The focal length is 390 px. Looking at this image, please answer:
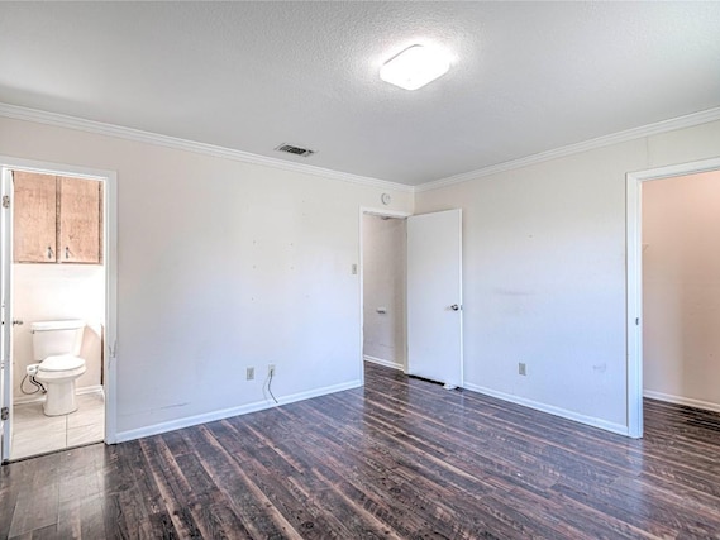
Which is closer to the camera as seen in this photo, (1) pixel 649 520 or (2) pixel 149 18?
(2) pixel 149 18

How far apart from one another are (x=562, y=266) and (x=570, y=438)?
1.44 metres

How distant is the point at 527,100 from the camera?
256 centimetres

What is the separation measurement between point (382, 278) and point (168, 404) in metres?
3.24

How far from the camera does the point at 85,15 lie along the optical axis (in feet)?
5.43

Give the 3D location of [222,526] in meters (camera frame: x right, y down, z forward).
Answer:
(-0.70, 1.30, 1.95)

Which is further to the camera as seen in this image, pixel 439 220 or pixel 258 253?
pixel 439 220

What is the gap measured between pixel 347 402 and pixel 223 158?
259 cm

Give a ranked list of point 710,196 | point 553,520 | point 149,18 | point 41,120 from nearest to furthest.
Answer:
point 149,18 < point 553,520 < point 41,120 < point 710,196

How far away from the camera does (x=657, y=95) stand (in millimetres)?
2546

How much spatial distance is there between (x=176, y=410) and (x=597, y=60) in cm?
371

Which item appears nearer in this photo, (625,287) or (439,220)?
(625,287)

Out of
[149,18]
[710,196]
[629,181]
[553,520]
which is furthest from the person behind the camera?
[710,196]

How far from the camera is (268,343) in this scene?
12.2 ft

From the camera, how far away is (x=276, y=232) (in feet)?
12.4

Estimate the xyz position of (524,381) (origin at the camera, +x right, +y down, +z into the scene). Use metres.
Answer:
(1.58, 1.08, 3.86)

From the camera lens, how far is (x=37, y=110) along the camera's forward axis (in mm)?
2547

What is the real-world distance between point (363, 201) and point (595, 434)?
3070mm

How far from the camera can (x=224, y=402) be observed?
135 inches

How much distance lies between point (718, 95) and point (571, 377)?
2.29 metres

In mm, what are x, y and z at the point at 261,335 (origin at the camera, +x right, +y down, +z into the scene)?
(-938, 622, 3660)

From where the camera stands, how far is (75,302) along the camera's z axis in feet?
13.0

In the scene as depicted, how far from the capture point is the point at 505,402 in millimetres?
3924
